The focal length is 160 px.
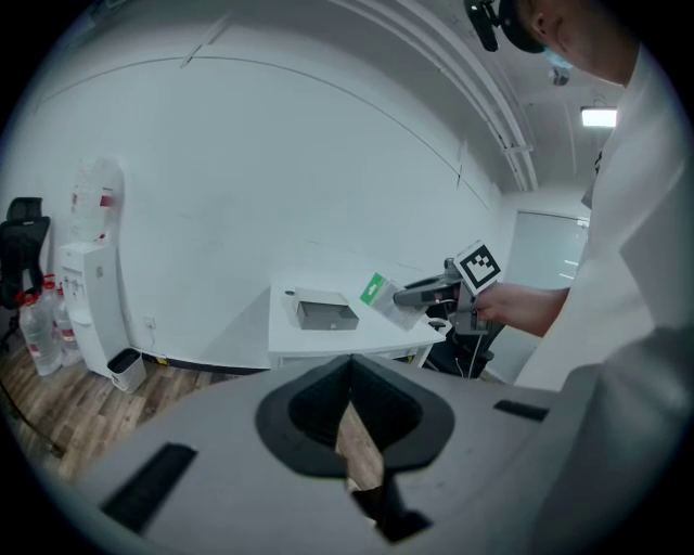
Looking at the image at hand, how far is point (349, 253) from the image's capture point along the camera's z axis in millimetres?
1071

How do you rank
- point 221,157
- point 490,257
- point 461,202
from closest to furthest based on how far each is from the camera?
1. point 490,257
2. point 221,157
3. point 461,202

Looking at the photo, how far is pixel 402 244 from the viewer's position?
1240 mm

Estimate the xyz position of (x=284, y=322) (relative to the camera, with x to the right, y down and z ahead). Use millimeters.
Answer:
(-238, 174, 577)

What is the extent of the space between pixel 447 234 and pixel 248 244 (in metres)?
1.672

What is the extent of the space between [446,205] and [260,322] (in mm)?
1817

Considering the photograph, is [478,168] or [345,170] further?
[478,168]

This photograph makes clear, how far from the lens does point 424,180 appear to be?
118.0cm

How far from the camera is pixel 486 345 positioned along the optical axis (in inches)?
45.96

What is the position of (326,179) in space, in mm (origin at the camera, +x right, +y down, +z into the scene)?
(-127, -576, 886)

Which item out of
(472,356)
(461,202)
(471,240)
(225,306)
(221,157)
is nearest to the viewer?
(221,157)

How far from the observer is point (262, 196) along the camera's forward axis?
2.527ft

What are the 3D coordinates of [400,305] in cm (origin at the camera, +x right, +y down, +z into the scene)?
(10.4, 5.8, 31.2)

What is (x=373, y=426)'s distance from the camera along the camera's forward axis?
7.8 centimetres

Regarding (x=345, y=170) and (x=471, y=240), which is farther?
(x=471, y=240)

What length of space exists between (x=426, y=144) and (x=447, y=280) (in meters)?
1.502

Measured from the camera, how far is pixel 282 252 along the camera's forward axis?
893mm

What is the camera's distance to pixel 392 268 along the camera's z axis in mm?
1253

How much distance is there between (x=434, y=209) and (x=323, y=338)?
4.588 feet

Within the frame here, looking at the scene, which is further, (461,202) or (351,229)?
(461,202)

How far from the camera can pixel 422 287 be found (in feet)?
0.934

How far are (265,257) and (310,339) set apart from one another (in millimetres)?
576

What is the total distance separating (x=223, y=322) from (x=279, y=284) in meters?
0.423
